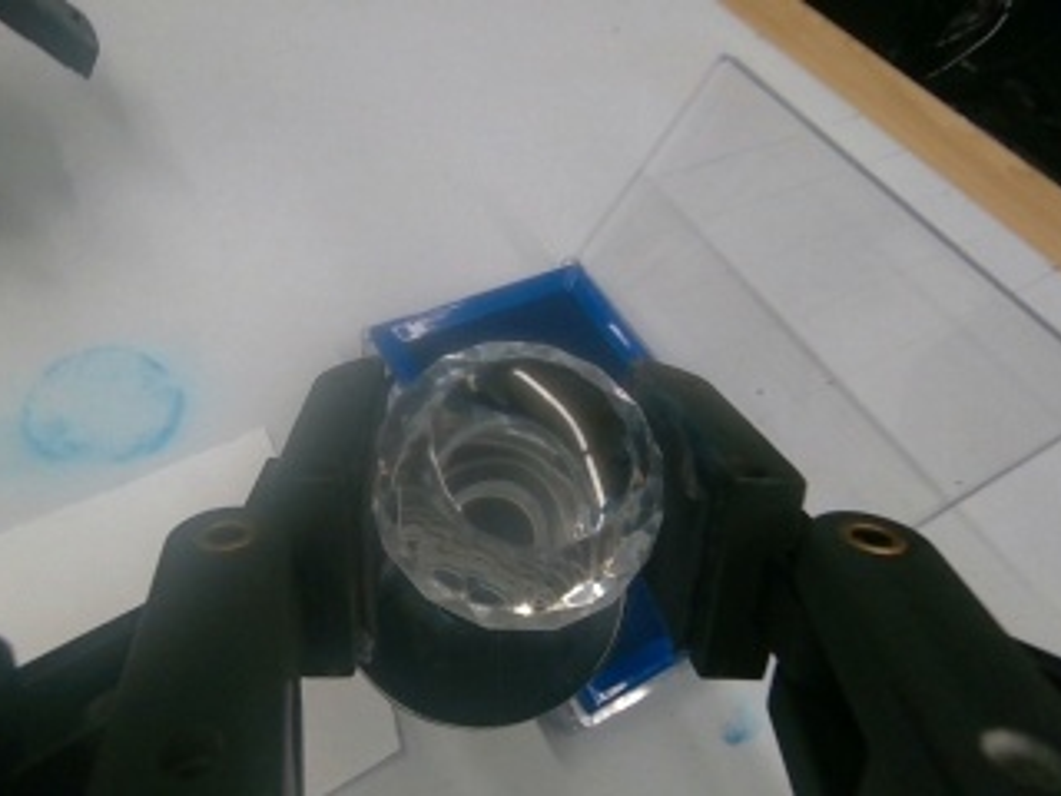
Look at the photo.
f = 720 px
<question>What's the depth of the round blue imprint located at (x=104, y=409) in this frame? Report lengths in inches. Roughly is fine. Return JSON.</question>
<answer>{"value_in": 9}</answer>
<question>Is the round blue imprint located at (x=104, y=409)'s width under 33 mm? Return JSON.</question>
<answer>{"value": false}</answer>
